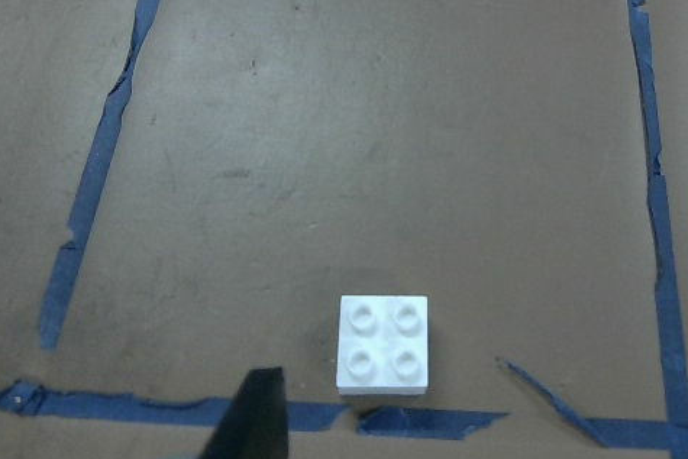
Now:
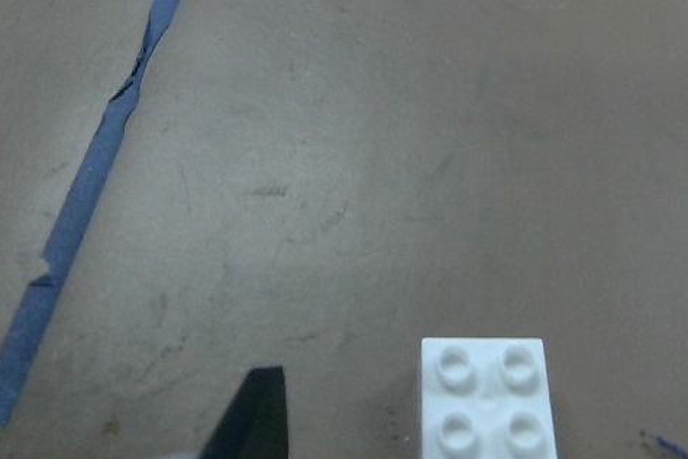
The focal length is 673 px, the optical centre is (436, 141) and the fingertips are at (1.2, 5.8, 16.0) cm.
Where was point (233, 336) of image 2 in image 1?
[211, 287]
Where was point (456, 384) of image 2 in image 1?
[363, 329]
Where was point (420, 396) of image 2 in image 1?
[338, 337]
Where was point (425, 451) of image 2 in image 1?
[338, 374]
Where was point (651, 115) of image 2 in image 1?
[543, 106]
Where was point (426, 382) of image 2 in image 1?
[342, 328]
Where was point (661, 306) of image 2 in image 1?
[526, 265]
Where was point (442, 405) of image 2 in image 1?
[352, 344]
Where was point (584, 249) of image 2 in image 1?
[475, 221]
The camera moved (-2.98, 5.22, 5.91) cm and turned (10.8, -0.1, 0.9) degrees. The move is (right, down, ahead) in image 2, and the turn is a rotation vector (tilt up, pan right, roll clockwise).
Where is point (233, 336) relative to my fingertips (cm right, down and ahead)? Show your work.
In image 1: (211, 287)
Lens distortion: small
With the camera's turn undone = (211, 287) rotated by (-10.8, 0.1, -0.9) degrees = (202, 431)
Shift in y = 431 - 336 = 95 px
Pixels from centre = 431 - 141 = 290 px
Depth = (focal length * move down - pixels from centre * move ahead) / shift = (673 * 5.22 - 290 * 5.91) / 95 = (3513.06 - 1713.9) / 95 = 1799.16 / 95 = 18.9 cm
Right of the camera = (x - centre x) * depth / focal length = (233 - 436) * 18.9 / 673 = -5.7 cm
Down from the camera = (y - centre y) * depth / focal length = (336 - 141) * 18.9 / 673 = 5.5 cm
From the fingertips = (right, down, depth) - fingertips = (-5.7, 5.5, 18.9) - (1.2, 5.8, 16.0) = (-6.9, -0.3, 2.9) cm
Is that point where the fingertips would close? no
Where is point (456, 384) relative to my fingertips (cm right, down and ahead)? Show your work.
In image 1: (363, 329)
Lens distortion: small
With the camera's turn undone = (363, 329) rotated by (-10.8, 0.1, -0.9) degrees = (363, 476)
Shift in x = 363 - 456 = -93 px
Pixels from centre = 363 - 436 = -73 px
Depth = (focal length * move right - pixels from centre * move ahead) / shift = (673 * (-2.98) - (-73) * 5.91) / (-93) = (-2005.54 - (-431.43)) / (-93) = -1574.11 / (-93) = 16.9 cm
Right of the camera = (x - centre x) * depth / focal length = (456 - 436) * 16.9 / 673 = 0.5 cm
Down from the camera = (y - centre y) * depth / focal length = (384 - 141) * 16.9 / 673 = 6.1 cm
From the fingertips = (right, down, depth) - fingertips = (0.5, 6.1, 16.9) - (1.2, 5.8, 16.0) = (-0.7, 0.3, 0.9) cm
Is that point where the fingertips would close? maybe
